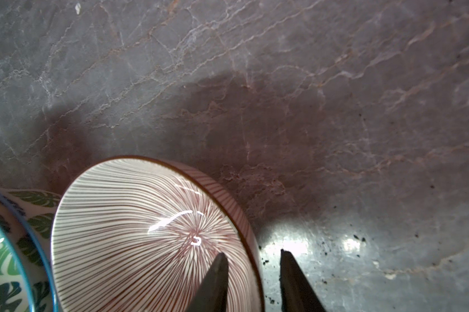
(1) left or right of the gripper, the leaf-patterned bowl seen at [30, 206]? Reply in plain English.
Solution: The lateral correction needed for the leaf-patterned bowl seen at [30, 206] is to the left.
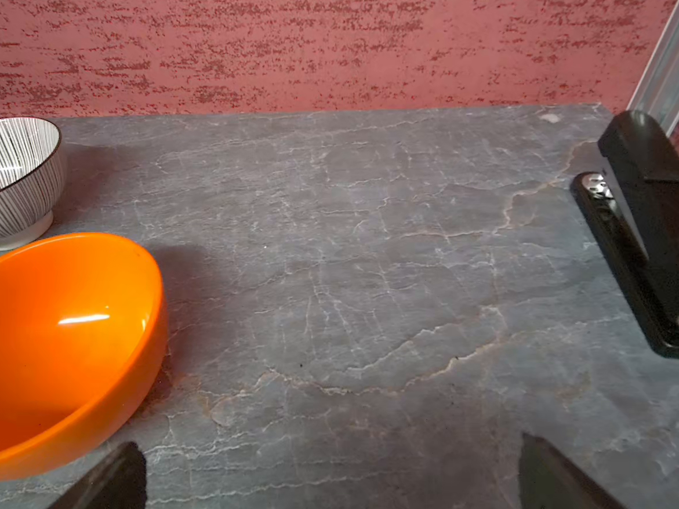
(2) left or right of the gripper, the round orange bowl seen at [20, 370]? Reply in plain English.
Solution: The lateral correction needed for the round orange bowl seen at [20, 370] is to the left.
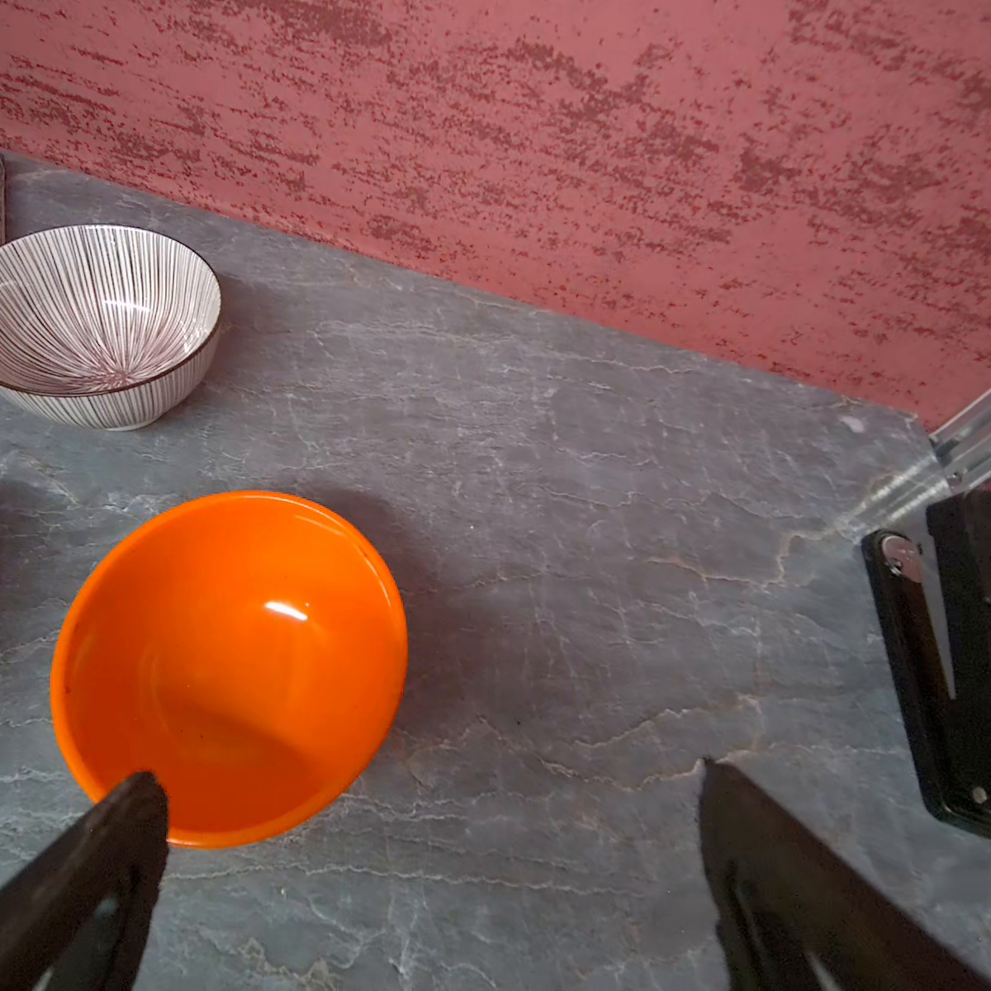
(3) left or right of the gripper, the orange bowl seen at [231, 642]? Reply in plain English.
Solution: The lateral correction needed for the orange bowl seen at [231, 642] is to the left.
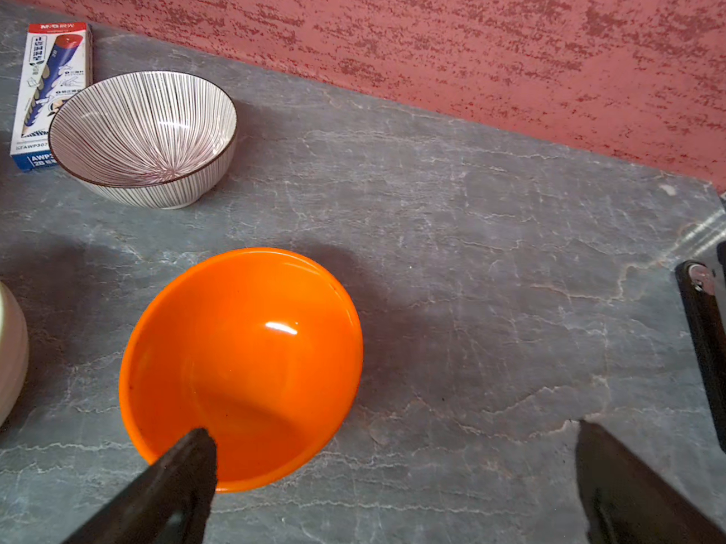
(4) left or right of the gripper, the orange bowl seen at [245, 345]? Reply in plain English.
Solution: The lateral correction needed for the orange bowl seen at [245, 345] is to the left.
